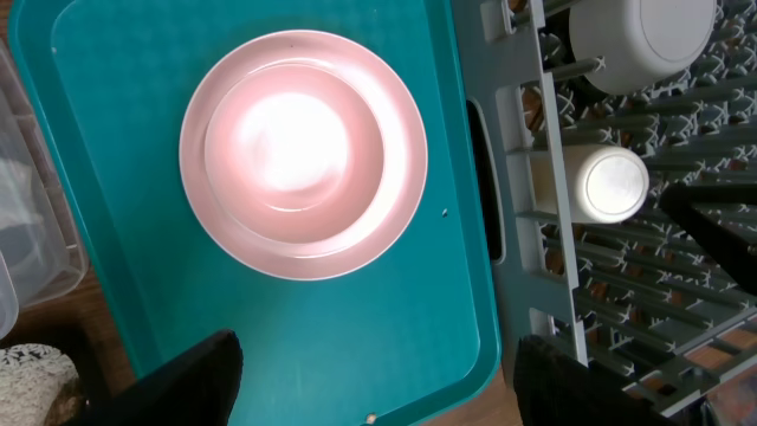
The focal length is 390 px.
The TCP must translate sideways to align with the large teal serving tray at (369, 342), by 0.009 m left.
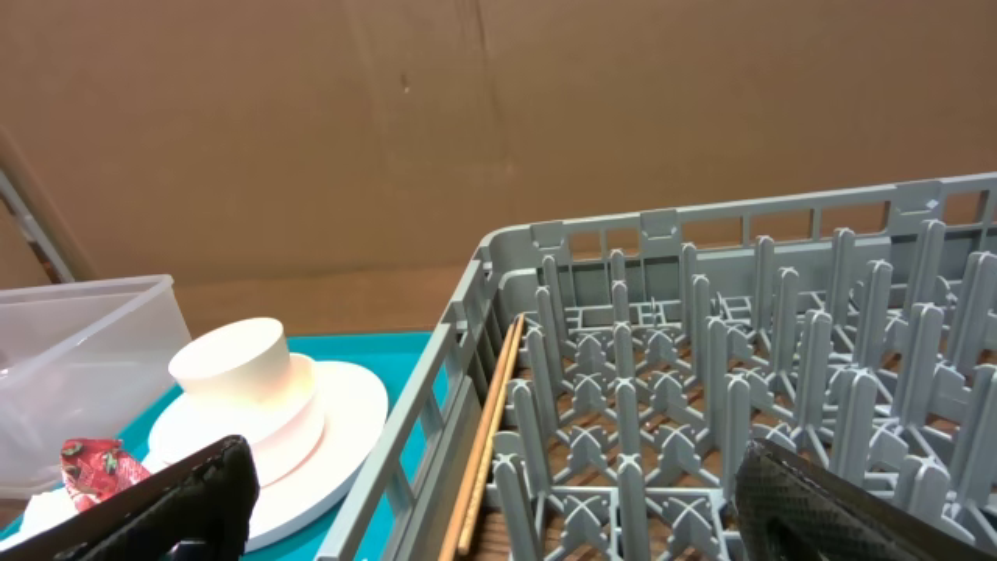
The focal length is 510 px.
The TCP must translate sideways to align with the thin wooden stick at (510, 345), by 0.011 m right.
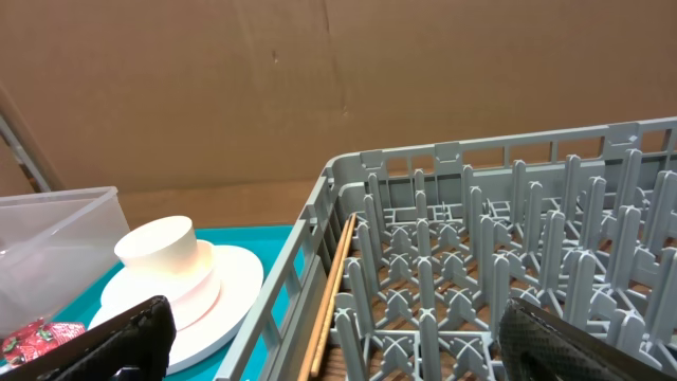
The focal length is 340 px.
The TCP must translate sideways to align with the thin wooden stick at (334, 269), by 0.002 m left.
